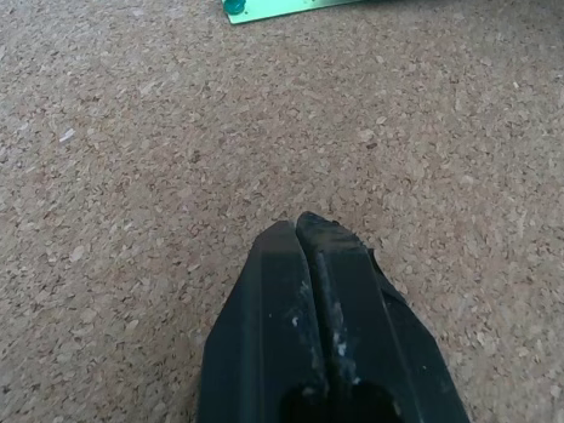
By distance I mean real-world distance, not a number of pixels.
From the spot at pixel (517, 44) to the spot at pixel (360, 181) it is seven centimetres.
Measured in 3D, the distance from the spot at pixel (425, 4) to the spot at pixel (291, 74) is six centimetres.
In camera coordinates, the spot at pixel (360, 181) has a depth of twelve centimetres.
